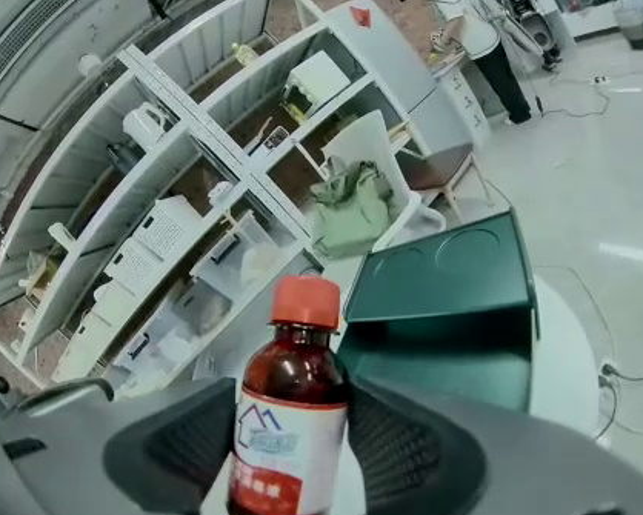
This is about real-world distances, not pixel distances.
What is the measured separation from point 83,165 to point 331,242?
1.554m

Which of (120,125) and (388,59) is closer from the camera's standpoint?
(120,125)

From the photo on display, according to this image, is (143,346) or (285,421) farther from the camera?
(143,346)

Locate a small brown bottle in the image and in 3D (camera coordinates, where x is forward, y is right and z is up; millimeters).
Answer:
[288,435], at (75, -11, -69)

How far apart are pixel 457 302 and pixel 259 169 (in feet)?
3.476

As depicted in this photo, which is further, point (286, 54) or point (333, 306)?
point (286, 54)

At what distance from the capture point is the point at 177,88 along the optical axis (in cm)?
84.4

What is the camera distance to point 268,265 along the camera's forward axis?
46.59 inches

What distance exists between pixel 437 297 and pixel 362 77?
153.7 cm

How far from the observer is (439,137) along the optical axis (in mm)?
1500

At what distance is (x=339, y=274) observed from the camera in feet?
3.424

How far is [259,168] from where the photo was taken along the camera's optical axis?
1071mm

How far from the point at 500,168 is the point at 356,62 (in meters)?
1.210

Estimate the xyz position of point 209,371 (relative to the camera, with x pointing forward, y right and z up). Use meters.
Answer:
(1.329, -0.725, -0.760)

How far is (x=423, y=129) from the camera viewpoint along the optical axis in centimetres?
142.3

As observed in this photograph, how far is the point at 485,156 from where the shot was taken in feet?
5.339

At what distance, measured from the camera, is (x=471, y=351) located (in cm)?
24.6

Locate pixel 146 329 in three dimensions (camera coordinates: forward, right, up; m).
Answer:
(0.899, -0.829, -0.349)
